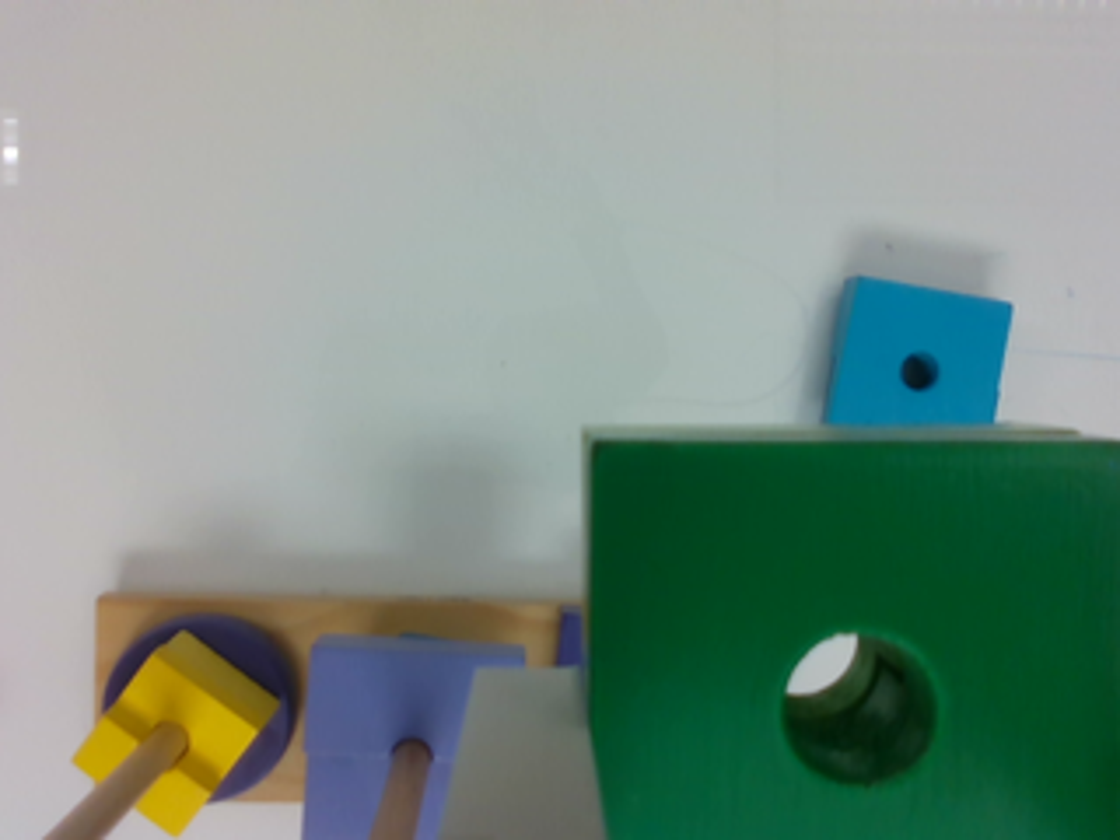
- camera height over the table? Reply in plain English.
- The lens's height over the table is 18.7 in.
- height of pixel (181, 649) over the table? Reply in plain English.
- Relative to the table, the height of pixel (181, 649) is 2.1 in.
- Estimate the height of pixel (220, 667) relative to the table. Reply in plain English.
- Relative to the table, the height of pixel (220, 667) is 1.9 in.
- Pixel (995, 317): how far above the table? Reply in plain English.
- Measured up from the table, pixel (995, 317) is at 0.9 in.
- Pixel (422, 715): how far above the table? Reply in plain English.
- Relative to the table, the height of pixel (422, 715) is 3.5 in.
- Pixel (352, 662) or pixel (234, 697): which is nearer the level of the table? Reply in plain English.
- The one that's lower is pixel (234, 697).
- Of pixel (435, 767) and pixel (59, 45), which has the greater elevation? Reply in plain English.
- The one that's higher is pixel (435, 767).
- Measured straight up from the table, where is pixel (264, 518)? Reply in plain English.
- Measured up from the table, pixel (264, 518) is at 0.0 in.
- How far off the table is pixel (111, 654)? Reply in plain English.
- Measured up from the table, pixel (111, 654) is at 0.7 in.
